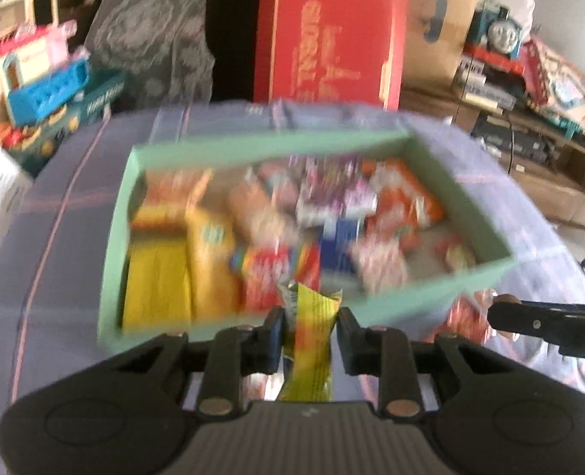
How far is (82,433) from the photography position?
0.144 ft

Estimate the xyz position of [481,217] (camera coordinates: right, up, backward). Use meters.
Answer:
(0.215, 0.022, -0.318)

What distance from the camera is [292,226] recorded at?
308 mm

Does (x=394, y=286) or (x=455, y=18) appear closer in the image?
(x=394, y=286)

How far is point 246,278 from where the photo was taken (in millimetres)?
268

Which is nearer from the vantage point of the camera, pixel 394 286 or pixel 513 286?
pixel 394 286

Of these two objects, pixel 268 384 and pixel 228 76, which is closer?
pixel 268 384

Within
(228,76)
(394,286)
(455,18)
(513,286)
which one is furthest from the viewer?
(228,76)

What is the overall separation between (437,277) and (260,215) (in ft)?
0.645

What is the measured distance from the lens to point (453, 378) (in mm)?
68

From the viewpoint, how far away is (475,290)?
29.0 centimetres

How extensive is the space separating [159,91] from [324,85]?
0.600m

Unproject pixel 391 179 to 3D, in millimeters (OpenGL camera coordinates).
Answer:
(123, 73, -382)

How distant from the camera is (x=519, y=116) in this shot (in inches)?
29.46

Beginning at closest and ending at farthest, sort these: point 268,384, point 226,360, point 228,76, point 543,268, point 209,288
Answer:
point 226,360, point 268,384, point 209,288, point 543,268, point 228,76

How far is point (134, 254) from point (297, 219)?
17.2 cm

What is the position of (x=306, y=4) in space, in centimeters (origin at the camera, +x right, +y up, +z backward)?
(2.5, 51.2, -56.5)

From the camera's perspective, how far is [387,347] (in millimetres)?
88

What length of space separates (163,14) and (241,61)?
1.134ft

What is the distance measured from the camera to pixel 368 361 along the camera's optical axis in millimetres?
96

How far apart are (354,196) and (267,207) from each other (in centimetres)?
9.7

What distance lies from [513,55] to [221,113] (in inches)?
31.81

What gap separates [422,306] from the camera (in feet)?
0.904
